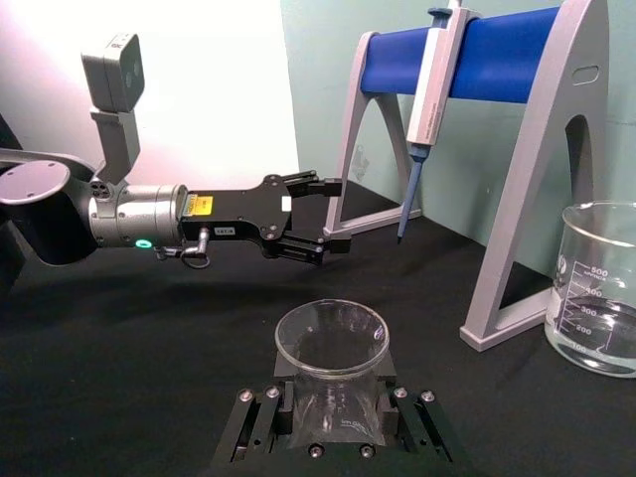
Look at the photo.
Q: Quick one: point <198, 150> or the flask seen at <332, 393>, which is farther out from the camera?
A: Point <198, 150>
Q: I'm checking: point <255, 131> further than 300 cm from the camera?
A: No
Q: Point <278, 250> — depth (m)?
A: Approx. 0.338 m
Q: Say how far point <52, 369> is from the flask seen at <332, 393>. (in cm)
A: Approx. 34.8 cm
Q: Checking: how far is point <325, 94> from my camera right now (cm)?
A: Approx. 85.3 cm
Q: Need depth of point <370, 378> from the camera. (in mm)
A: Approx. 142 mm
